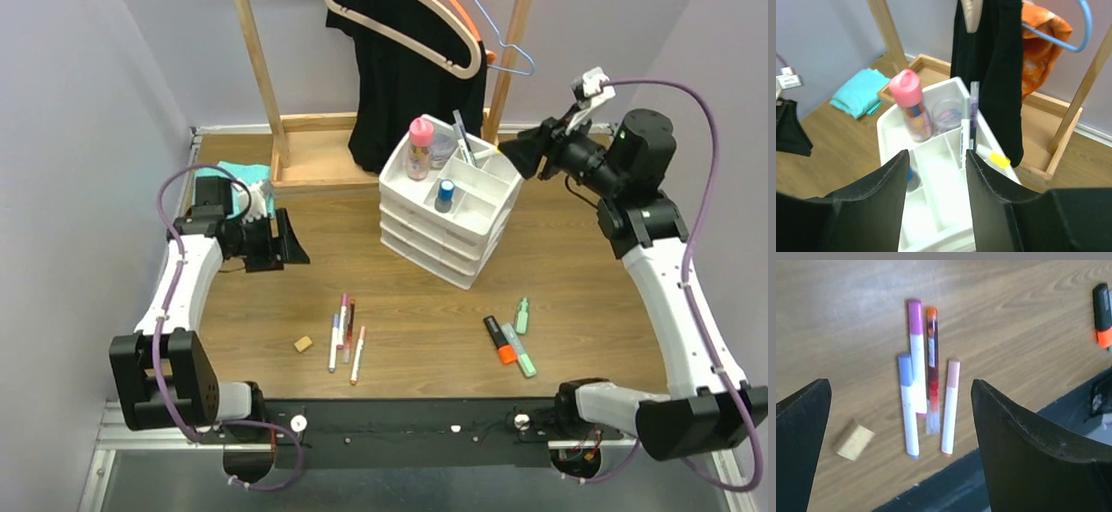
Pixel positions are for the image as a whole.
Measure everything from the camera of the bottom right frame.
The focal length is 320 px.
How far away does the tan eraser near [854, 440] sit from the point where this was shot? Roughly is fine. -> Around 29 cm.
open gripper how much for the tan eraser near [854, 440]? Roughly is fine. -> Around 3 cm.
